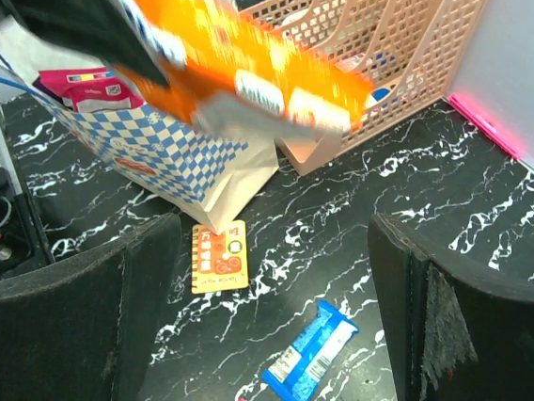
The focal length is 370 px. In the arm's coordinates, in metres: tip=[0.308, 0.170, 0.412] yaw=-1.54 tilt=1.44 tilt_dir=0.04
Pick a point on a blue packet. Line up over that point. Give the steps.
Blue packet: pixel (295, 375)
Spot straight below the gripper: (300, 349)
Gap right in the picture ≈ -0.007 m
Gap up in the picture ≈ -0.028 m
Picture right, in the arm's axes = (cos(yaw), sin(yaw)) = (cos(-1.54), sin(-1.54)) = (0.031, -1.000)
Picture up, in the arm's axes = (-sin(yaw), cos(yaw)) = (1.000, 0.031)
Move = gap right × picture right + gap up × picture up = -0.007 × (0.031, -1.000) + (-0.028) × (1.000, 0.031) = (-0.028, 0.006) m
New position = tip + move = (0.308, 0.170) + (-0.028, 0.006) = (0.280, 0.176) m
Distance to move = √((-0.028)² + 0.006²) = 0.029 m
Lined up before moving (within 0.02 m)? 0.029 ≥ 0.02, so no
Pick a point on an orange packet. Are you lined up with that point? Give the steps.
Orange packet: pixel (217, 57)
Spot straight below the gripper: (300, 349)
Gap right in the picture ≈ -0.020 m
Gap up in the picture ≈ 0.052 m
Picture right, in the arm's axes = (cos(yaw), sin(yaw)) = (cos(-1.54), sin(-1.54)) = (0.031, -1.000)
Picture up, in the arm's axes = (-sin(yaw), cos(yaw)) = (1.000, 0.031)
Move = gap right × picture right + gap up × picture up = -0.020 × (0.031, -1.000) + 0.052 × (1.000, 0.031) = (0.051, 0.022) m
New position = tip + move = (0.308, 0.170) + (0.051, 0.022) = (0.359, 0.192) m
Distance to move = √(0.051² + 0.022²) = 0.056 m
Lined up (within 0.02 m)? 0.056 ≥ 0.02, so no
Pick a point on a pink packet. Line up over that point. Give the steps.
Pink packet: pixel (86, 89)
Spot straight below the gripper: (300, 349)
Gap right in the picture ≈ -0.223 m
Gap up in the picture ≈ 0.232 m
Picture right, in the arm's axes = (cos(yaw), sin(yaw)) = (cos(-1.54), sin(-1.54)) = (0.031, -1.000)
Picture up, in the arm's axes = (-sin(yaw), cos(yaw)) = (1.000, 0.031)
Move = gap right × picture right + gap up × picture up = -0.223 × (0.031, -1.000) + 0.232 × (1.000, 0.031) = (0.225, 0.230) m
New position = tip + move = (0.308, 0.170) + (0.225, 0.230) = (0.533, 0.400) m
Distance to move = √(0.225² + 0.230²) = 0.322 m
Lined up before moving (within 0.02 m)? 0.322 ≥ 0.02, so no
